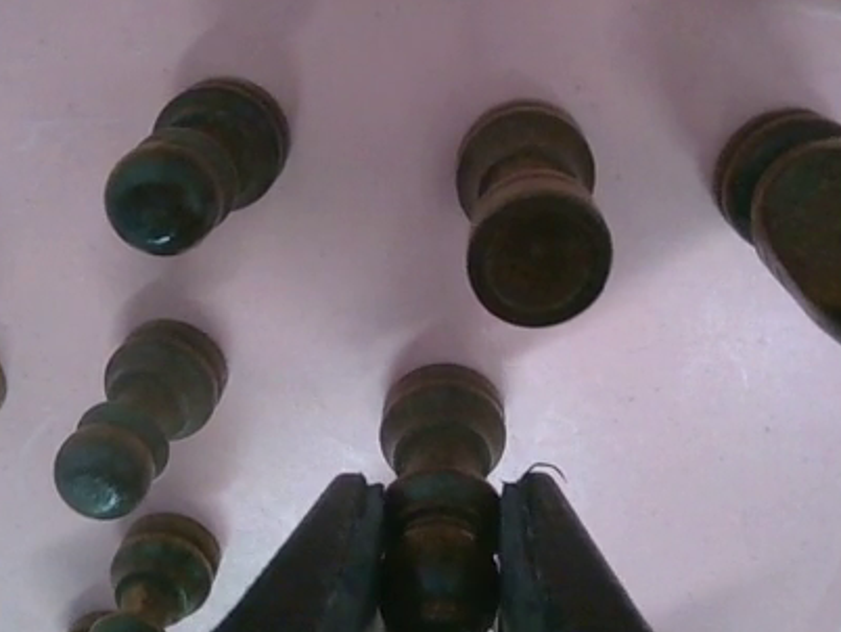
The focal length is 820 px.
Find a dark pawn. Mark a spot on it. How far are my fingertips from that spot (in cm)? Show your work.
Where the fingertips would meet: pixel (447, 521), depth ≈ 9.5 cm
Dark pawn: pixel (216, 149), depth ≈ 8.4 cm
Forward = object depth - fingertip depth = 8.4 - 9.5 = -1.1 cm
Right of the fingertips ≈ -2.4 cm
Down from the fingertips ≈ -4.2 cm
Distance = sqrt(forward^2 + right^2 + down^2) = sqrt((-1.1)^2 + (-2.4)^2 + (-4.2)^2) = 5.0 cm
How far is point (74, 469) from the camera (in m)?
0.091
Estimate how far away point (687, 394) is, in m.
0.113
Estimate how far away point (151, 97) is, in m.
0.102
